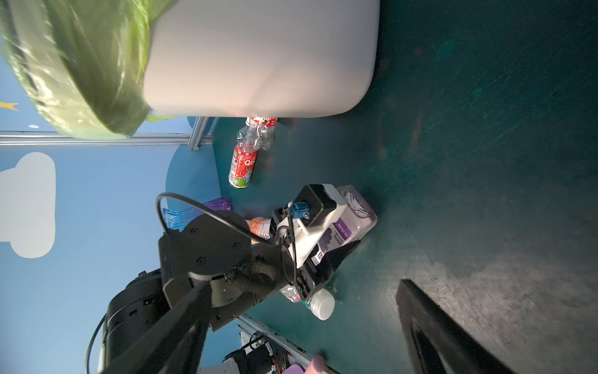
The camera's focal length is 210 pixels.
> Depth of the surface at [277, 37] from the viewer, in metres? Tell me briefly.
The surface at [277, 37] is at a depth of 0.175m.
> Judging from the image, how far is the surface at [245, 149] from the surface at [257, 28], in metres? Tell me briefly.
The 3D distance between the surface at [245, 149] and the surface at [257, 28] comes to 0.407m.
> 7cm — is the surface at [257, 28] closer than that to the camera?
Nope
